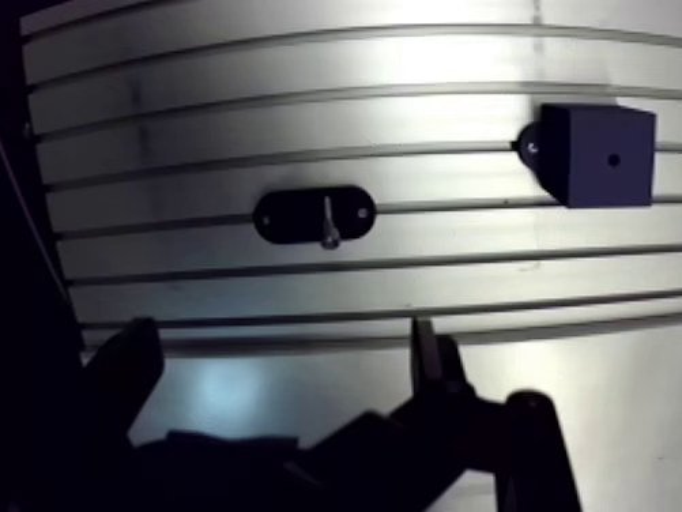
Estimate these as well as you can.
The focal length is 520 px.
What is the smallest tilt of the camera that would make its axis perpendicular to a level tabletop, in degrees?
19
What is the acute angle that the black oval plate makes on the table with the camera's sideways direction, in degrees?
3
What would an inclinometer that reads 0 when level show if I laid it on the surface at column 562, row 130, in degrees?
85
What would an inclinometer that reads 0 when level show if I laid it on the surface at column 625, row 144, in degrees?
2
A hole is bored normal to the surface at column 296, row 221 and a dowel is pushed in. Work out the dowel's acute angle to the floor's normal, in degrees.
16
